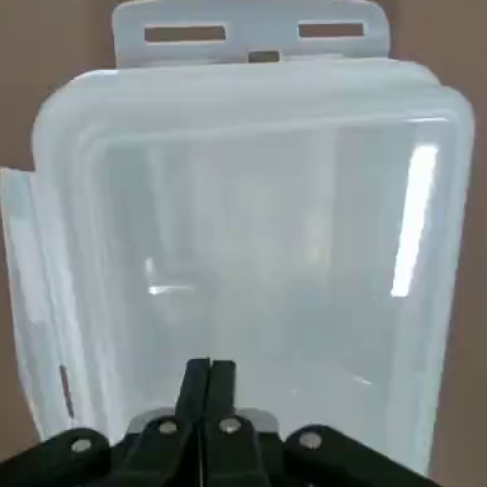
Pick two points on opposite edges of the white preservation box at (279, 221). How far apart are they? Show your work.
Actual span ≈ 23.5 cm
Edge pixels: (2, 195), (459, 238)
Apparent span = √((459 - 2)² + (238 - 195)²) = 459 px
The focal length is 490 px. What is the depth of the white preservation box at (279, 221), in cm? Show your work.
Depth = focal length × actual span / apparent span = 490 × 23.5 / 459 = 25.1 cm
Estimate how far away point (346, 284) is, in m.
0.251
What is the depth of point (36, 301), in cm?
24.3
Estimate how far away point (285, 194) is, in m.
0.233
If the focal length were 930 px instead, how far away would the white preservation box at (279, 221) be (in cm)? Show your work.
Depth = focal length × actual span / apparent span = 930 × 23.5 / 459 = 47.6 cm
